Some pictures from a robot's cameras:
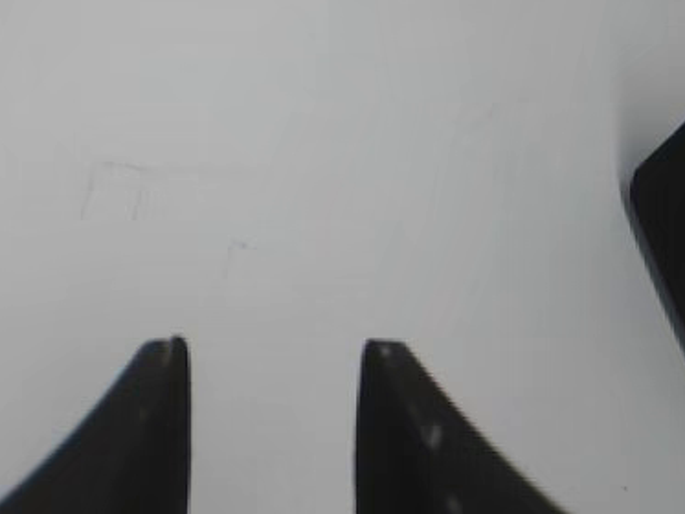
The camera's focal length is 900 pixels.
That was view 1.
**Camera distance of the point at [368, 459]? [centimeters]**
Approximately 11 centimetres.

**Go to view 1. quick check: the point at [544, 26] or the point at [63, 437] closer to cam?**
The point at [63, 437] is closer to the camera.

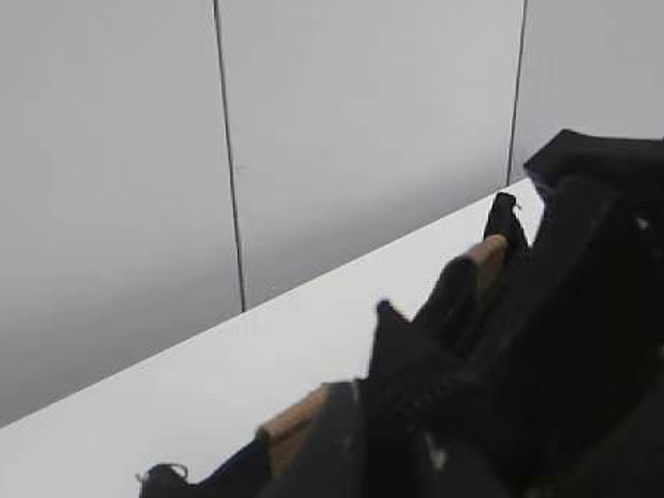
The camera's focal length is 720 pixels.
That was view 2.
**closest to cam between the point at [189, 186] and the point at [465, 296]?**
The point at [465, 296] is nearer the lens.

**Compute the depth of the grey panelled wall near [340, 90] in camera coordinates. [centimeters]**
Roughly 66 centimetres.

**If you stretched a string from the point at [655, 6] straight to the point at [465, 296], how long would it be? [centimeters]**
Close to 55 centimetres.

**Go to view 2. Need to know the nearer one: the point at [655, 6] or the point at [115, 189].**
The point at [115, 189], it seems.

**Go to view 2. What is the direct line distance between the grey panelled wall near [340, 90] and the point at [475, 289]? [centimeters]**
Roughly 40 centimetres in a straight line.

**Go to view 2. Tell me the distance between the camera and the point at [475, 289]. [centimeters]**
That's 29 centimetres.

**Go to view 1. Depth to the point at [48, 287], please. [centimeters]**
It's roughly 36 centimetres from the lens.

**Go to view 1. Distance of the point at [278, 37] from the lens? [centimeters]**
That's 49 centimetres.

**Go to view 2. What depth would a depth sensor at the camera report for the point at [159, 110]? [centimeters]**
It's about 54 centimetres away.

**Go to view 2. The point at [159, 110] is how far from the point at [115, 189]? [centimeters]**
Best guess: 7 centimetres.

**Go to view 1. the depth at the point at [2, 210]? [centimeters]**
About 38 centimetres.

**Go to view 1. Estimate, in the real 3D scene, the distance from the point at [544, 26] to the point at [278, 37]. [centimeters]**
The distance is about 17 centimetres.

